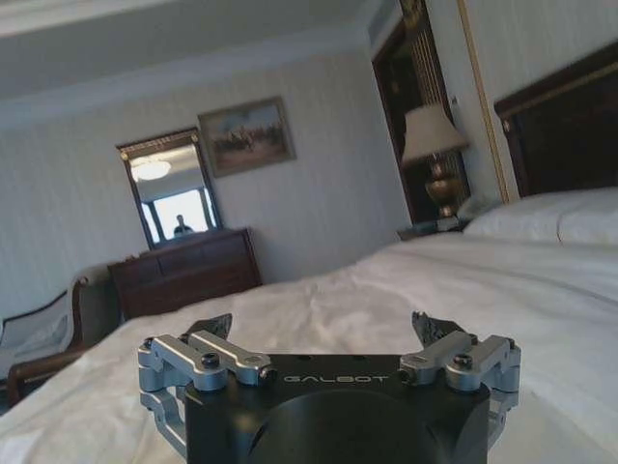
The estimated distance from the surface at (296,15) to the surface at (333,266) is 2.24 metres.
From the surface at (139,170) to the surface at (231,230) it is 1.04 metres.
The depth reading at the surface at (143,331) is 1.42 metres.
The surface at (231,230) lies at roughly 3.25 metres from the camera.
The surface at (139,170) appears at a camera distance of 3.42 metres.
